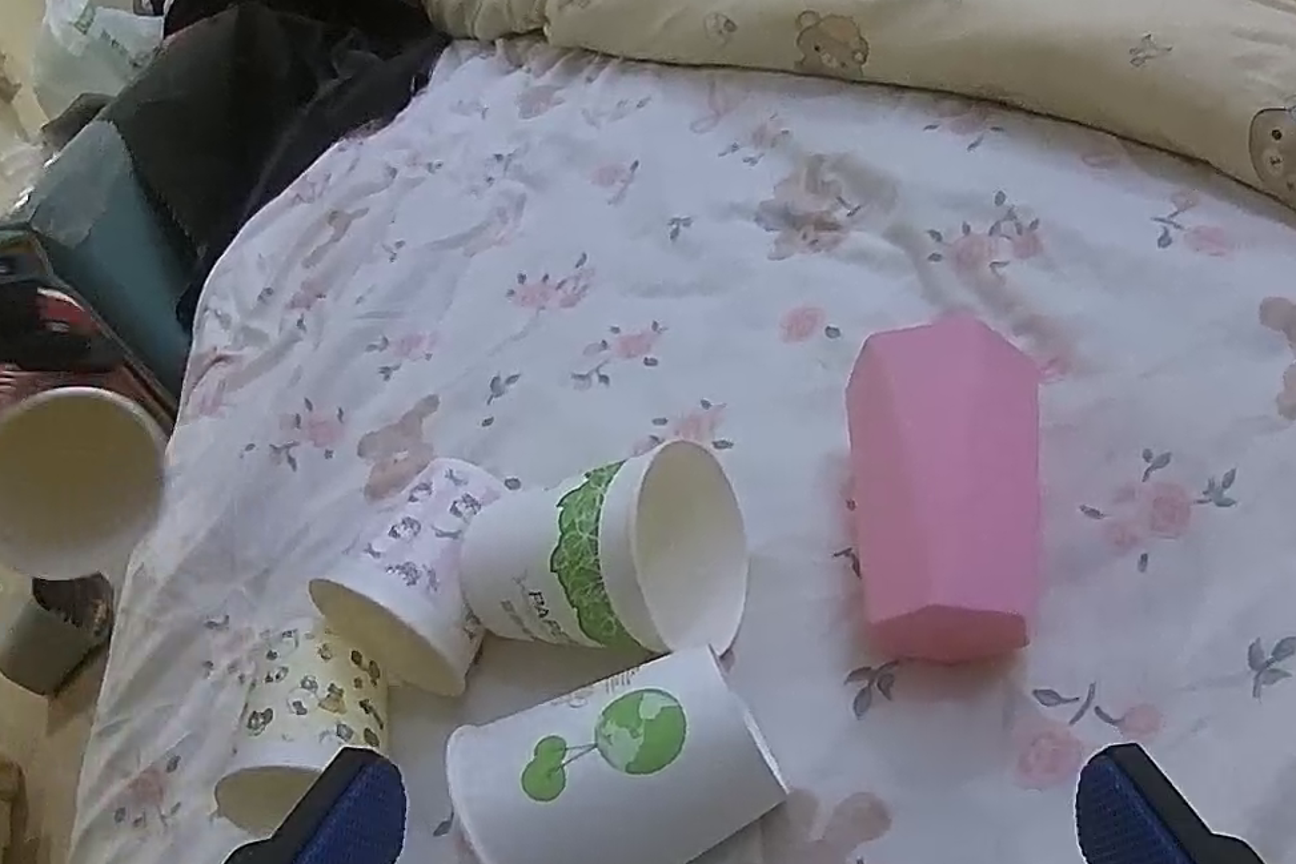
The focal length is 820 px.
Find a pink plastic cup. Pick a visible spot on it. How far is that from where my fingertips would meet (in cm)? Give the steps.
Where the fingertips would meet: pixel (745, 746), depth ≈ 12.9 cm
Pink plastic cup: pixel (947, 502), depth ≈ 22.5 cm
Ahead = object depth - fingertip depth = 22.5 - 12.9 = 9.6 cm
Right of the fingertips ≈ 5.7 cm
Down from the fingertips ≈ -4.1 cm
Straight-line distance = √(ahead² + right² + down²) = √(9.6² + 5.7² + (-4.1)²) = 11.9 cm
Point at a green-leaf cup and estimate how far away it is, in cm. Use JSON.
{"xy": [614, 555], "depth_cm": 23.2}
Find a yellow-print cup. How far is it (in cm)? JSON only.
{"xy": [308, 722], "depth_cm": 24.0}
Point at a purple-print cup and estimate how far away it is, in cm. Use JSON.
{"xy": [408, 575], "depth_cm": 26.2}
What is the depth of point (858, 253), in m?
0.370
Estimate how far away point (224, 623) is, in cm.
36.2
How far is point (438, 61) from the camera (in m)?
0.792
